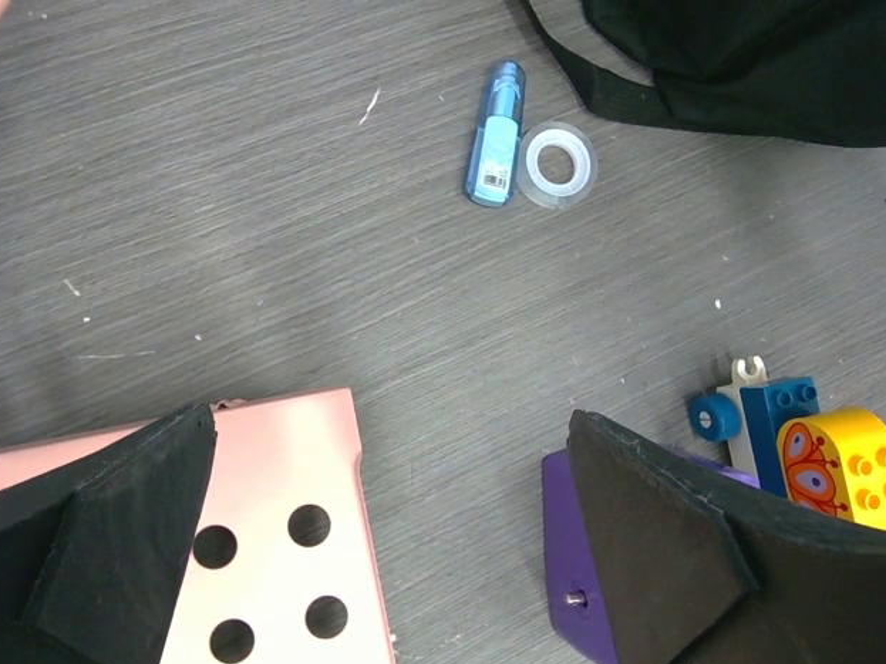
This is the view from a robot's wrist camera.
<question>If the gripper sweeps from the far left of the camera view to the far right, does it pass the blue tube after or before passing its current position?
a. before
b. after</question>
<answer>b</answer>
<question>Scanning this image right to left, as in Arabic, would you reach the bag at pixel (804, 70) before or after the centre?
a. after
b. before</question>
<answer>b</answer>
